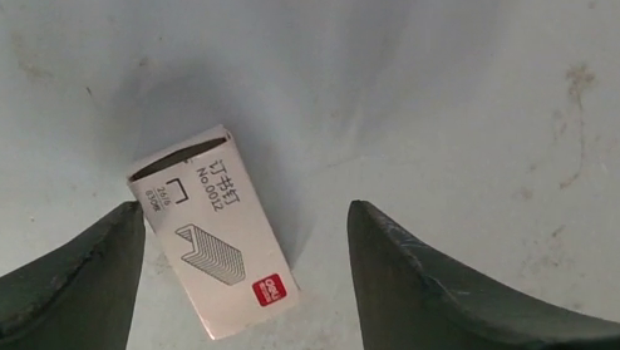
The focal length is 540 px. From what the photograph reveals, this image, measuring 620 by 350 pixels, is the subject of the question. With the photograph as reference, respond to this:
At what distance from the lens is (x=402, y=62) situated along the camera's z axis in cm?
16.5

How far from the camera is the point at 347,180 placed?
0.561 ft

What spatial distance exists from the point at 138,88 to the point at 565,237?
0.504 feet

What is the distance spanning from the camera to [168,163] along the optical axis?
14.4 centimetres

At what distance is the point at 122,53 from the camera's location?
0.142m

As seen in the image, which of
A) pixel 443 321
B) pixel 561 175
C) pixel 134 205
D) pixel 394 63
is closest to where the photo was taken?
pixel 443 321

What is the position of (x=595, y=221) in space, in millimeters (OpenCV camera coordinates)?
(99, 16, 201)

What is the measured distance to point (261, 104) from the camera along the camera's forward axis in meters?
0.157

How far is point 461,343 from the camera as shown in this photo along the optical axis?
7.3cm

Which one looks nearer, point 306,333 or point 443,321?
point 443,321

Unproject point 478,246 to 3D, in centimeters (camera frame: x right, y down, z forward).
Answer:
(5.6, 2.4, 19.1)

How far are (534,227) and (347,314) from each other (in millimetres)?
71

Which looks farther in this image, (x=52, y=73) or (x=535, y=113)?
(x=535, y=113)

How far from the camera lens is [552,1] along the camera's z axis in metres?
0.172

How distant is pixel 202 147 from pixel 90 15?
0.152ft

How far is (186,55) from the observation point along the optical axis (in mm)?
147

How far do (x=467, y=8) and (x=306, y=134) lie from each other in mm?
62

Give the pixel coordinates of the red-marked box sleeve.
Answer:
(213, 231)
